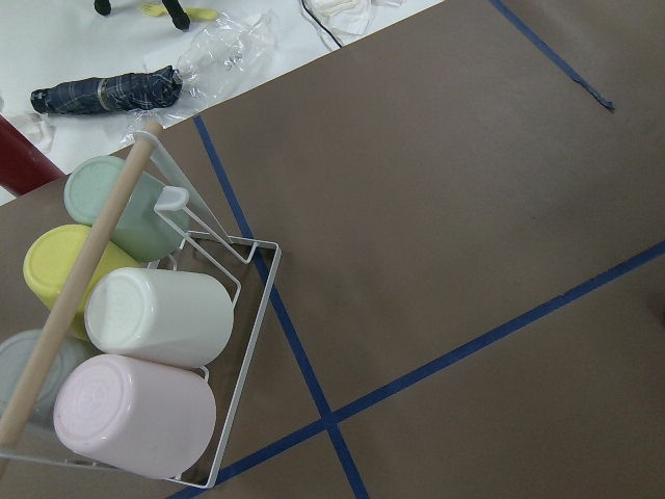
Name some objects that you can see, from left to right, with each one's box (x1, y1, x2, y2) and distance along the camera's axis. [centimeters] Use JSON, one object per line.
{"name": "white wire cup rack", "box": [0, 131, 282, 489], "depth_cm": 51.0}
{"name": "dark red cylinder", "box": [0, 115, 64, 196], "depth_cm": 59.1}
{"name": "white cup", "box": [0, 330, 94, 436], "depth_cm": 31.1}
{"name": "clear plastic bag", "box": [4, 112, 55, 154], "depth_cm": 77.4}
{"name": "yellow object", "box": [23, 225, 140, 339], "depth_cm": 32.9}
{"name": "dark plaid umbrella", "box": [31, 65, 182, 114], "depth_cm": 71.9}
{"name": "white cup", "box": [53, 354, 216, 478], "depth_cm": 29.1}
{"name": "green cup", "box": [64, 156, 189, 262], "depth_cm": 36.7}
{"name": "white cup", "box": [85, 268, 234, 368], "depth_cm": 32.0}
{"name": "clear plastic bag", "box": [121, 11, 277, 147], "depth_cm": 75.1}

